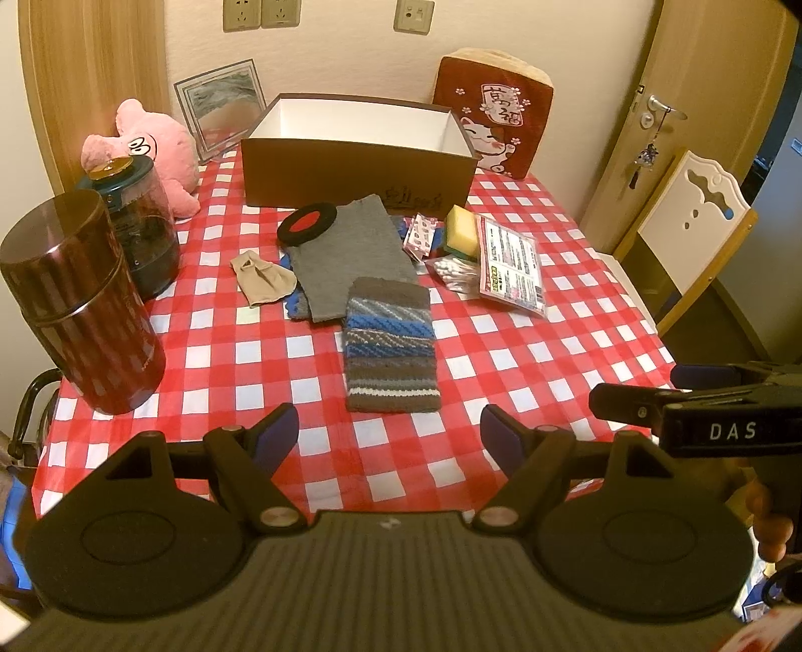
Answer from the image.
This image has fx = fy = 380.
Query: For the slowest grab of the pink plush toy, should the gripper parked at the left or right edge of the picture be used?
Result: right
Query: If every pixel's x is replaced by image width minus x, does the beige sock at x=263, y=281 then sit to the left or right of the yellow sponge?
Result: right
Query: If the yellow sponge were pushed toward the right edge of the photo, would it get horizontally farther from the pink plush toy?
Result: yes
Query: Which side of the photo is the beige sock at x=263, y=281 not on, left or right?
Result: right
